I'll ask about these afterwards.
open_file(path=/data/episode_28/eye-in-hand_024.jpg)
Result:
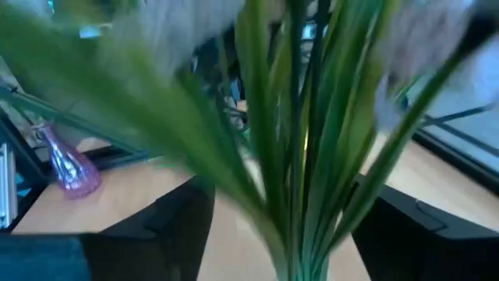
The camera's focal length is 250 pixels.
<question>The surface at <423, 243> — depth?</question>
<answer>Its depth is about 62 millimetres.</answer>
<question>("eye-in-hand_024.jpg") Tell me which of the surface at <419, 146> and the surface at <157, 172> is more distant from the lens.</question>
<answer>The surface at <157, 172> is farther.</answer>
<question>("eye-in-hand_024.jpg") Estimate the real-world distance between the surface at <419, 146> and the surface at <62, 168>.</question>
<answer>About 634 millimetres apart.</answer>
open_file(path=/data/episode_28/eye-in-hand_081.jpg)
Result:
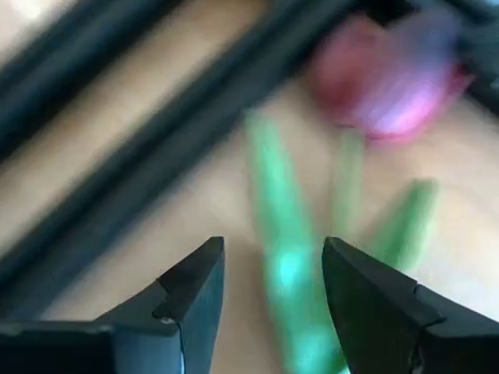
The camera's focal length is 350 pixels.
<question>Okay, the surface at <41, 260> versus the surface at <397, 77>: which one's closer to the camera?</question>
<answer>The surface at <41, 260> is the nearer one.</answer>
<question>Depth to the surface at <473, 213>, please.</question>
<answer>That's 138 millimetres.</answer>
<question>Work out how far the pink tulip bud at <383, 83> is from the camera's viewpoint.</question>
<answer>Close to 145 millimetres.</answer>
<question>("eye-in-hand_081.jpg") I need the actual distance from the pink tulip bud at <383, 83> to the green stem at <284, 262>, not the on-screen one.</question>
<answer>About 84 millimetres apart.</answer>
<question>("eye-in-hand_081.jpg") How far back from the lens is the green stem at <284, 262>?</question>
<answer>It's roughly 136 millimetres from the lens.</answer>
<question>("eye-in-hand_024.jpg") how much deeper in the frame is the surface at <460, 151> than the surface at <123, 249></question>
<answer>The surface at <460, 151> sits 344 millimetres further back.</answer>
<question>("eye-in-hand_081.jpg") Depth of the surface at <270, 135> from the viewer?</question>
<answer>Maybe 147 millimetres.</answer>
